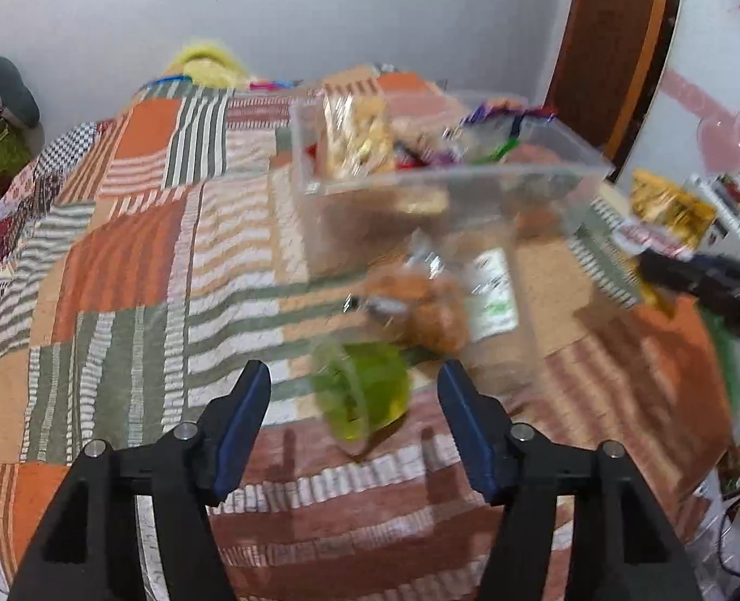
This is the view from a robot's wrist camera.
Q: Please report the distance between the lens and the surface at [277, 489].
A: 145 millimetres
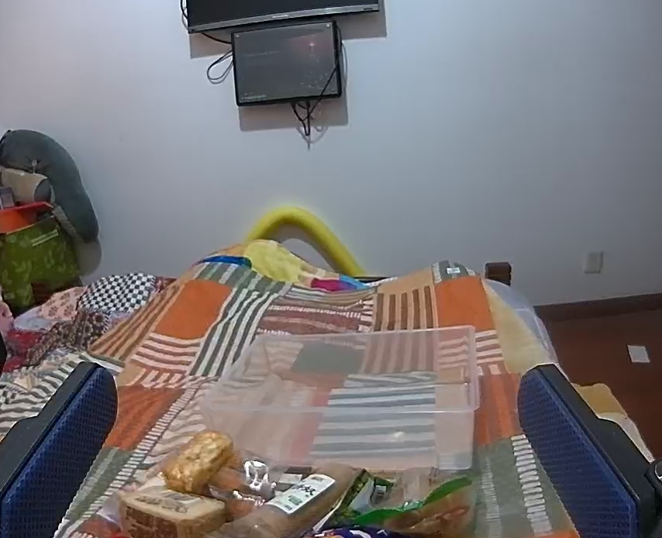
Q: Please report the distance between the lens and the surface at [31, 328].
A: 1134 millimetres
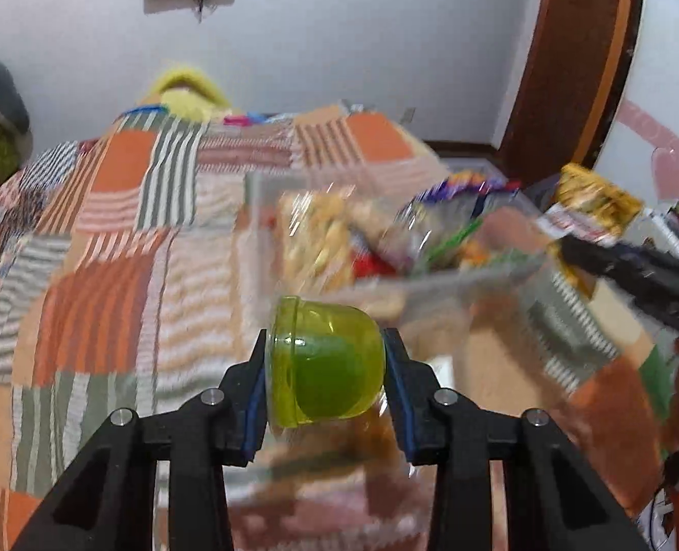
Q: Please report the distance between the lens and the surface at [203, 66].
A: 1095 millimetres
